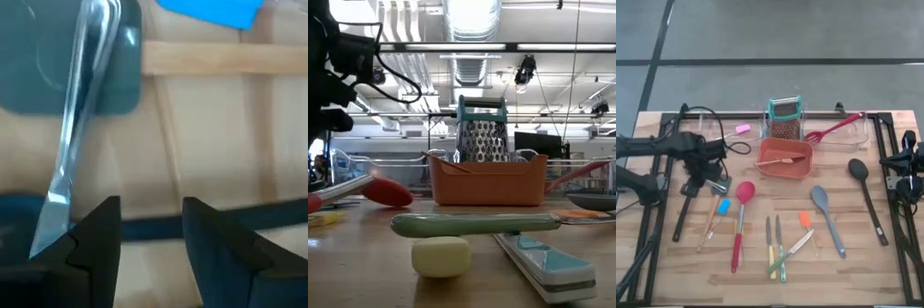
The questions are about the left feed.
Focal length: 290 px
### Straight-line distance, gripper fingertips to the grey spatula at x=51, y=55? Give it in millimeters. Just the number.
97

